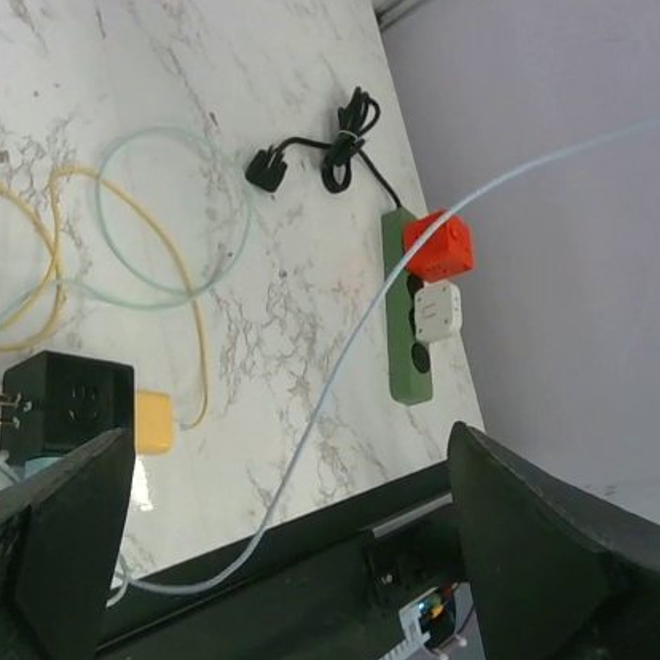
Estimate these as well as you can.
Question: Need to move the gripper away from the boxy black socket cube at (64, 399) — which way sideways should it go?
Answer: right

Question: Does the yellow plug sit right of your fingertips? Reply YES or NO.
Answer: NO

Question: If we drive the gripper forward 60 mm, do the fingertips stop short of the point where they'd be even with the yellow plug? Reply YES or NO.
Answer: YES

